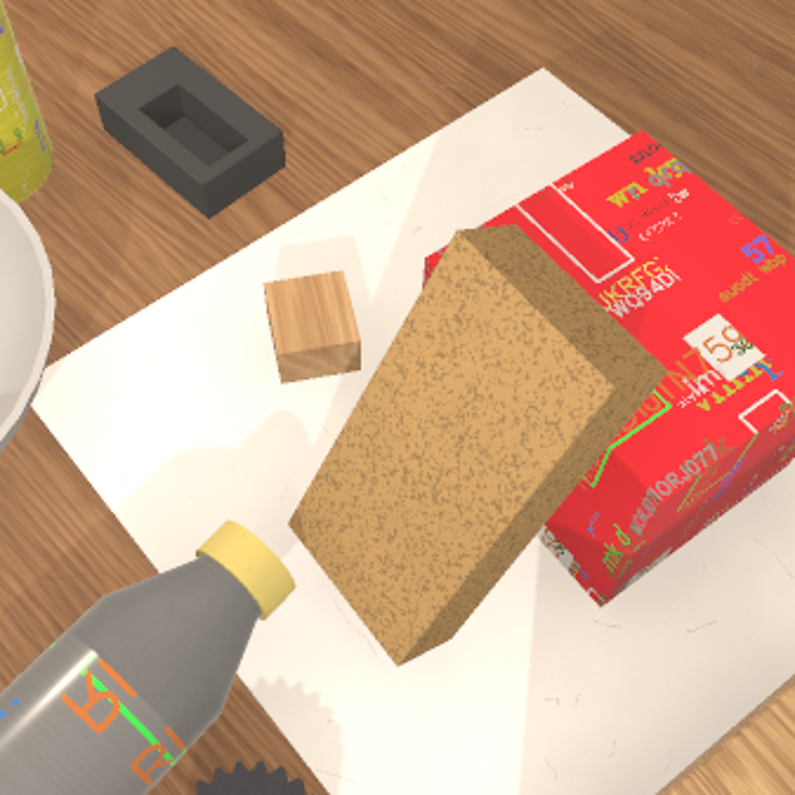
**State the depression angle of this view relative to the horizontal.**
around 58 degrees

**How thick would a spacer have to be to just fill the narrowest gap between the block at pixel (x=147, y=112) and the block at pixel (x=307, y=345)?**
around 2.1 inches

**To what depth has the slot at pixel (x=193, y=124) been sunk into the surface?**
around 0.7 inches

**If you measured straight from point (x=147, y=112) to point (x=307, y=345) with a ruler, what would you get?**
around 5.4 inches

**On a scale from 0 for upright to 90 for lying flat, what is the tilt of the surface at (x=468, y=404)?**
around 30 degrees

